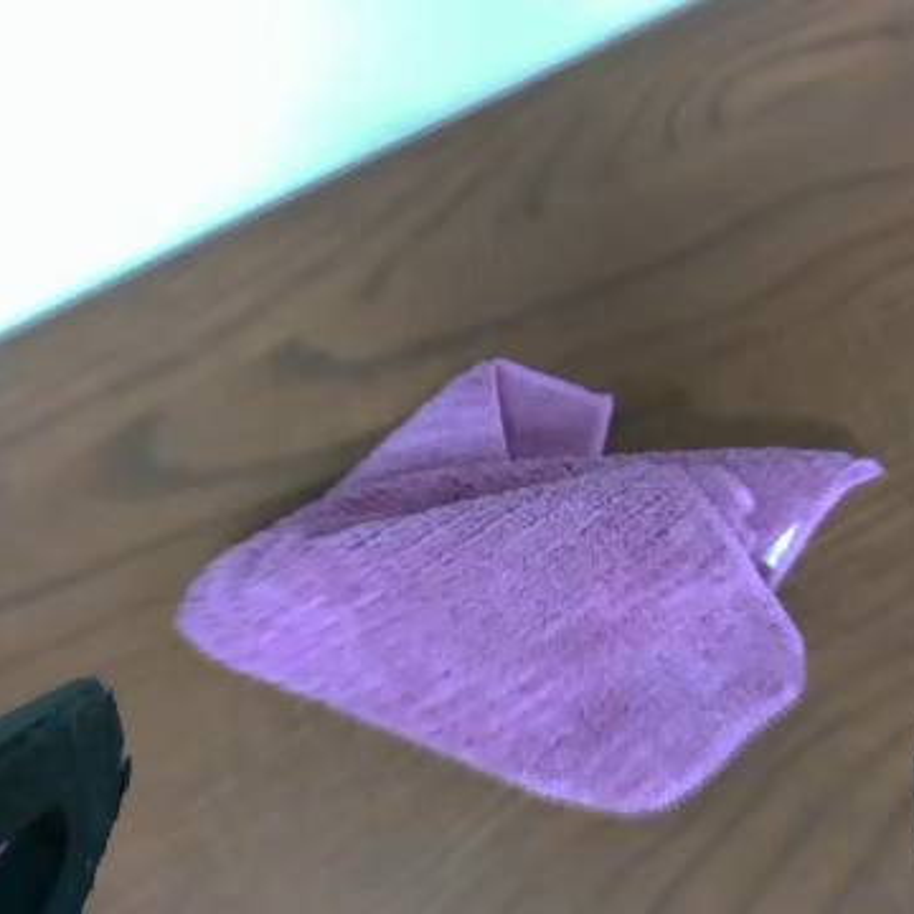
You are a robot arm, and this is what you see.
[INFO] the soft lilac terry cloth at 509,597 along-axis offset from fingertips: 130 mm
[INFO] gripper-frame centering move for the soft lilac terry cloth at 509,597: 3 mm to the left, 67 mm down
